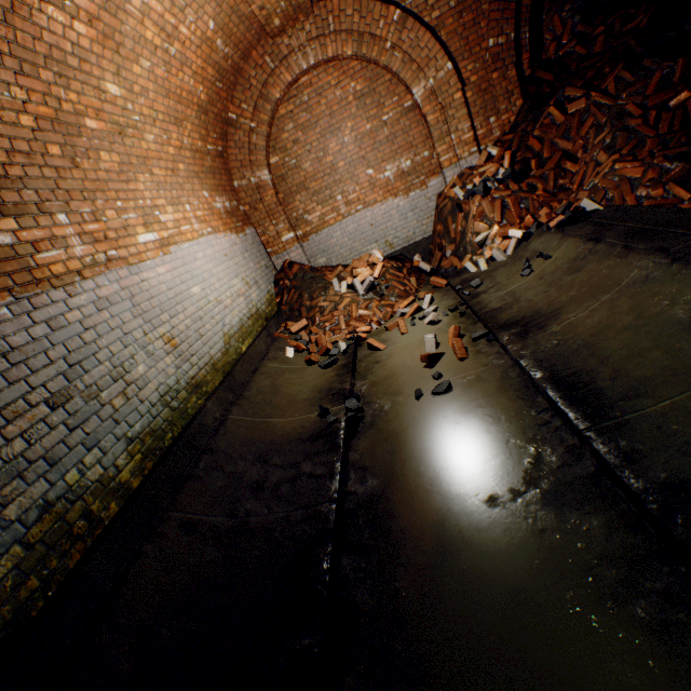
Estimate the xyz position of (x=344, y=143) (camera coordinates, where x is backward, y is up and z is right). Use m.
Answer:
(-6.80, 3.98, -0.01)

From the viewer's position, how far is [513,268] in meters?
4.68

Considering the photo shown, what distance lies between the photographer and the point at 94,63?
3.31 meters

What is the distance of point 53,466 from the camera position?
7.30 feet

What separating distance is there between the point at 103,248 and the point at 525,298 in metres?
4.34

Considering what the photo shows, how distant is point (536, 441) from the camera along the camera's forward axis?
7.72 ft

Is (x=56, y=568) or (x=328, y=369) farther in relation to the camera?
(x=328, y=369)

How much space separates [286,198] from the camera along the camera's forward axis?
7.28 metres

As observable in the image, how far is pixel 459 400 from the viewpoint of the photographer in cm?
309

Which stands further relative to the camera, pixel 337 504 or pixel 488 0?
pixel 488 0

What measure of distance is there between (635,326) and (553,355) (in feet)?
1.86

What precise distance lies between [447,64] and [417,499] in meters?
6.84

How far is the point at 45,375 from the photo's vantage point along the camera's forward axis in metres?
2.38

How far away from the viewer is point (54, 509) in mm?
2148

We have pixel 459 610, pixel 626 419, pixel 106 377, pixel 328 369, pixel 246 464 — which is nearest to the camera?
pixel 459 610

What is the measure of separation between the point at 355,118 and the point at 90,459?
22.7ft

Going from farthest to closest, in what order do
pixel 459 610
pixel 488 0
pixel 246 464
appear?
pixel 488 0
pixel 246 464
pixel 459 610

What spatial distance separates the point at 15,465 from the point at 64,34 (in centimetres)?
352

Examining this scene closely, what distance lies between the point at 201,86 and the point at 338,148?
2616 mm

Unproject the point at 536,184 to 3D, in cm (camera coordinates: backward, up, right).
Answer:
(-543, 254, 299)

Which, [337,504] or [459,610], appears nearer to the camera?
[459,610]

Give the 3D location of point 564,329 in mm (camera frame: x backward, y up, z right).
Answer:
(-3041, 138, 1924)

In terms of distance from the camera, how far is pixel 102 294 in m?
3.05
